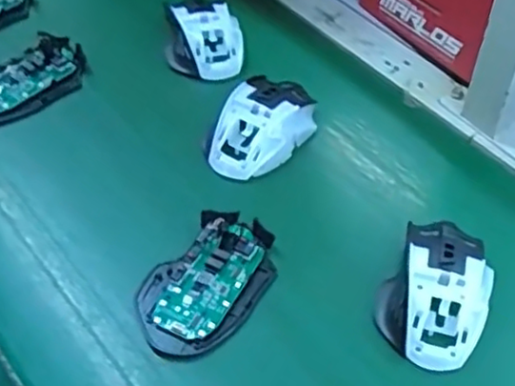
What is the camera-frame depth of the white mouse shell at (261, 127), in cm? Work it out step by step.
Opposite edges: (213, 127), (316, 127)
Real size across the line of sight ≈ 8.5 cm
Apparent size = 316 - 213 = 103 px
Focal length ≈ 660 px
Depth = focal length × real size / apparent size = 660 × 8.5 / 103 = 54.5 cm
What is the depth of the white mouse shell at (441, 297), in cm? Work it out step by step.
Opposite edges: (435, 222), (434, 372)
Real size across the line of sight ≈ 10.3 cm
Apparent size = √((435 - 434)² + (372 - 222)²) = 150 px
Depth = focal length × real size / apparent size = 660 × 10.3 / 150 = 45.3 cm
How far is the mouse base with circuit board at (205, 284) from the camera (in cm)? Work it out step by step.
Opposite edges: (260, 222), (151, 348)
Real size across the line of sight ≈ 11.6 cm
Apparent size = √((260 - 151)² + (348 - 222)²) = 167 px
Depth = focal length × real size / apparent size = 660 × 11.6 / 167 = 45.8 cm
